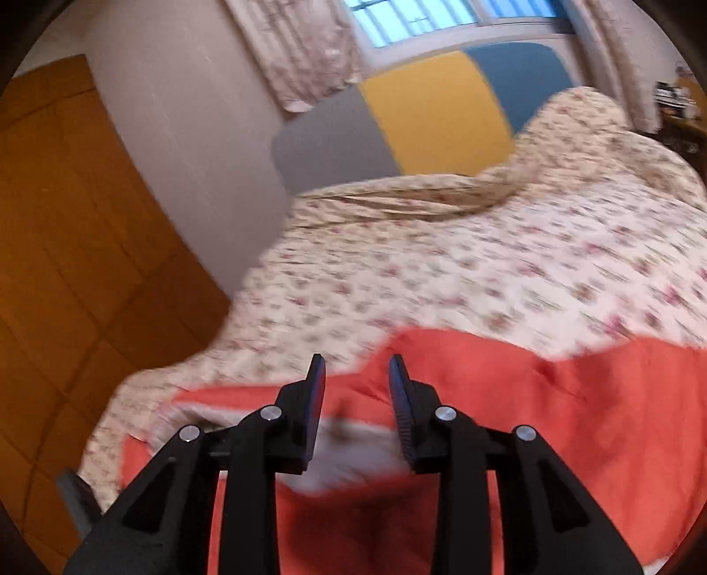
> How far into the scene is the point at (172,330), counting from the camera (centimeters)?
around 119.1 centimeters
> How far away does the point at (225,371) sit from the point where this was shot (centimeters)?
around 37.9 centimeters
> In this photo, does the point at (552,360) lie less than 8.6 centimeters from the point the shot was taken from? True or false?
false
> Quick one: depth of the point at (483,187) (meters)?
around 0.625 meters
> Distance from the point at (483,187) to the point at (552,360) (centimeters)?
around 59.2 centimeters
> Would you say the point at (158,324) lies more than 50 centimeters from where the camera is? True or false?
true
